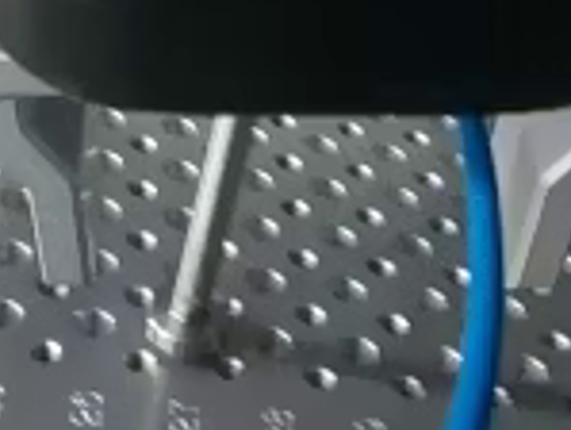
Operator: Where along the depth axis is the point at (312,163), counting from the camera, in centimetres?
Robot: Its depth is about 31.8 centimetres.
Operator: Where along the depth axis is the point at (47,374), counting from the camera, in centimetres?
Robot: Its depth is about 23.7 centimetres.
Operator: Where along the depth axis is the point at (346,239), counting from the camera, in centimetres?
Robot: Its depth is about 29.8 centimetres.
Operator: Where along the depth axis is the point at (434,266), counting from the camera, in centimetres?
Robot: Its depth is about 29.3 centimetres.
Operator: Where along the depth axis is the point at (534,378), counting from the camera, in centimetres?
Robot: Its depth is about 27.5 centimetres.
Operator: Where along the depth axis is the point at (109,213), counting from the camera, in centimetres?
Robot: Its depth is about 28.5 centimetres.
